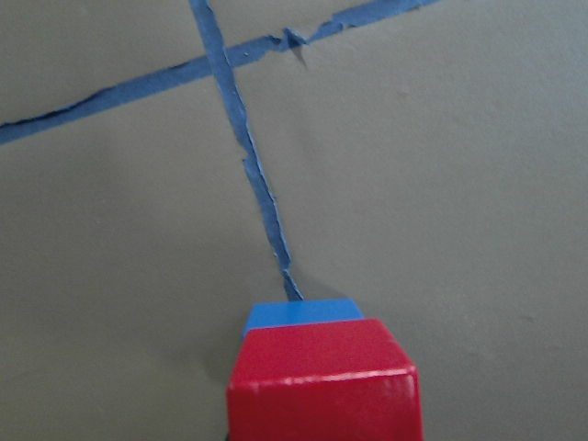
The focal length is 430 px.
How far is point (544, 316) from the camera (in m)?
0.21
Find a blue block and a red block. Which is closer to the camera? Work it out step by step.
Blue block: pixel (333, 308), depth: about 19.3 cm
Red block: pixel (323, 381), depth: about 11.7 cm
Depths: 11.7 < 19.3
Answer: red block
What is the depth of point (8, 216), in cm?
20.8
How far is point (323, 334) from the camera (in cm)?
14.7
